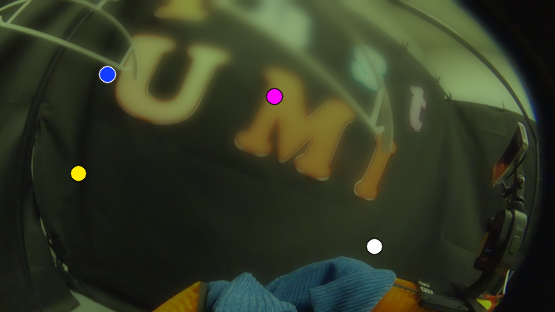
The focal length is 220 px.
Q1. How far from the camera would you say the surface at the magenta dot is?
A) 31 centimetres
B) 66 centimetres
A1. B

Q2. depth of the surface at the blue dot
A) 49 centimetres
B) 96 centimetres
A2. A

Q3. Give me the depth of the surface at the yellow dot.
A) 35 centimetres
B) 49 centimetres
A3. B

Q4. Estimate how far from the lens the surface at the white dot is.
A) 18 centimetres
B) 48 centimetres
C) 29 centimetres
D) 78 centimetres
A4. D

